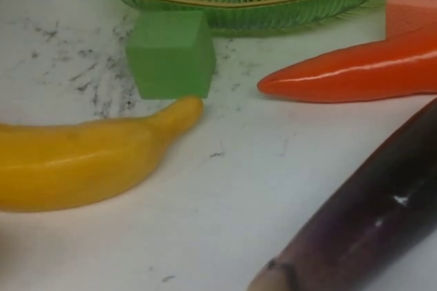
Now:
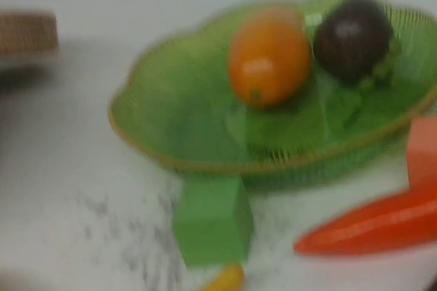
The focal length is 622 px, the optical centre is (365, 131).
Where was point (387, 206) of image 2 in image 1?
[361, 52]
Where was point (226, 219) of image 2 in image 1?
[187, 49]
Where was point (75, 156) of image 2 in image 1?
out of view
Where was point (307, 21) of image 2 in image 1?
out of view
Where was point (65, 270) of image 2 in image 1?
[7, 90]
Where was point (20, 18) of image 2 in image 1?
out of view
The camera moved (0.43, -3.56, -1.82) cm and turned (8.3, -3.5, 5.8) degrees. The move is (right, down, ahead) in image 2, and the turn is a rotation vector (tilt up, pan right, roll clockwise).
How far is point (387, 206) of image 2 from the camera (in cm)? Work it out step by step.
Same point in image 1: (361, 52)
Lens distortion: small
Without the rotation = (361, 52) rotated by (-8.3, 3.5, -5.8) degrees = (396, 141)
Parallax in y = 141 - 206 = -65 px
Pixels from centre = 141 - 131 = 10 px
Depth = (focal length * move down - pixels from centre * move ahead) / parallax = (622 * (-3.56) - 10 * (-1.82)) / (-65) = (-2214.32 - (-18.2)) / (-65) = -2196.12 / (-65) = 33.8 cm
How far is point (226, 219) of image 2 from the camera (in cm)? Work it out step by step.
Same point in image 1: (187, 49)
Lens distortion: small
Without the rotation = (187, 49) rotated by (-8.3, 3.5, -5.8) degrees = (226, 156)
Parallax in y = 156 - 219 = -63 px
Pixels from centre = 156 - 131 = 25 px
Depth = (focal length * move down - pixels from centre * move ahead) / parallax = (622 * (-3.56) - 25 * (-1.82)) / (-63) = (-2214.32 - (-45.5)) / (-63) = -2168.82 / (-63) = 34.4 cm
